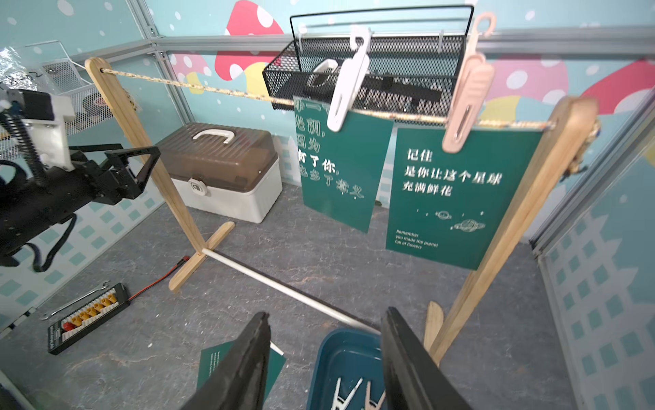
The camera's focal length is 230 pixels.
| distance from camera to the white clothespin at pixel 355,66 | 17 centimetres |
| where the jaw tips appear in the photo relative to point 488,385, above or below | above |
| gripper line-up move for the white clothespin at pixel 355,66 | right: 2 centimetres / up: 9 centimetres |
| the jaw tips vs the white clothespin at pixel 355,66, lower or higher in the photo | lower |
